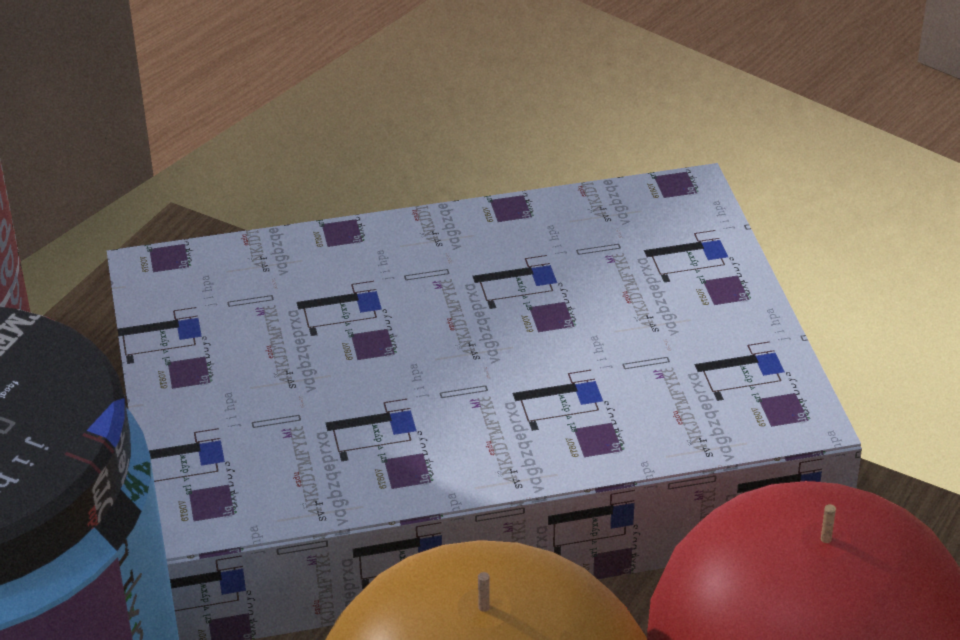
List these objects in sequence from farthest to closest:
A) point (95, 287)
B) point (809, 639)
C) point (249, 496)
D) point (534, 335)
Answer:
1. point (95, 287)
2. point (534, 335)
3. point (249, 496)
4. point (809, 639)

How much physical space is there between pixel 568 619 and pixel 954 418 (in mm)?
201

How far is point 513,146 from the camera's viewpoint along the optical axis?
2.431 feet

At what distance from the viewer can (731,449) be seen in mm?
575

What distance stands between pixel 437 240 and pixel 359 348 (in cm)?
5.3

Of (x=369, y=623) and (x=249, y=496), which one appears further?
(x=249, y=496)

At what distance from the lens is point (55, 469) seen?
1.403 ft

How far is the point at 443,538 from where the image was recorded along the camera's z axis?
0.563 m

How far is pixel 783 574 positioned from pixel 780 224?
236mm

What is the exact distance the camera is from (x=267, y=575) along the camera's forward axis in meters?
0.558

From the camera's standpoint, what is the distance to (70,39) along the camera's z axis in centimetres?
101.2

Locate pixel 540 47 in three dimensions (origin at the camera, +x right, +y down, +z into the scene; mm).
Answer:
(22, -100, 788)

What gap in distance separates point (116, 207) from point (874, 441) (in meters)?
0.265

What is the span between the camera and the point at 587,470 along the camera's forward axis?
570mm

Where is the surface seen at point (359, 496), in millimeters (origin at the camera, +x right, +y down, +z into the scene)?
(-32, 47, 563)

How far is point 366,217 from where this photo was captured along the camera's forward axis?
65.4 cm

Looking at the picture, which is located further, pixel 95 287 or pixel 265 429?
pixel 95 287

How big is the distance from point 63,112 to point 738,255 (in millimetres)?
487

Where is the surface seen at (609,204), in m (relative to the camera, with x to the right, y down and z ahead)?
(0.040, -0.036, 0.657)

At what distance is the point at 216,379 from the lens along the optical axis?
1.964 ft

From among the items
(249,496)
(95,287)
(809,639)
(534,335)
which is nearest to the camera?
(809,639)

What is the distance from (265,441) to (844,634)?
0.175 m

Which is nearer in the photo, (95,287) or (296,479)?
(296,479)
